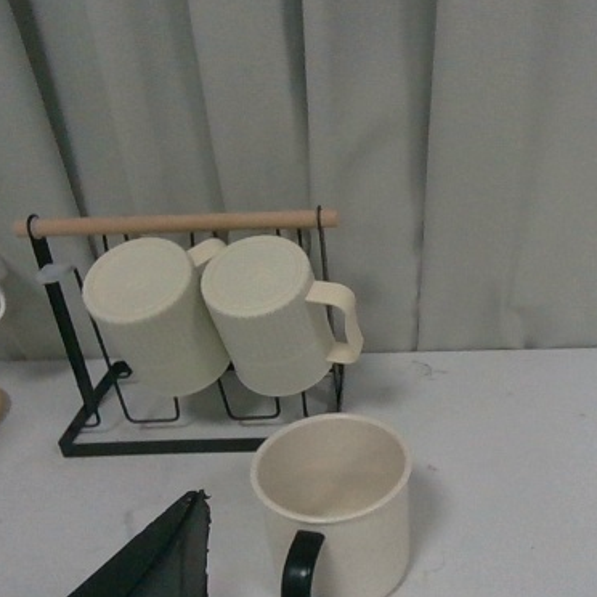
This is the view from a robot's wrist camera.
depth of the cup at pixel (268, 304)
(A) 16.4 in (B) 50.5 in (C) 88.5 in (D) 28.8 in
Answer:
A
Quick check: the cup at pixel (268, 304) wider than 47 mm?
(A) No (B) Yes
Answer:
B
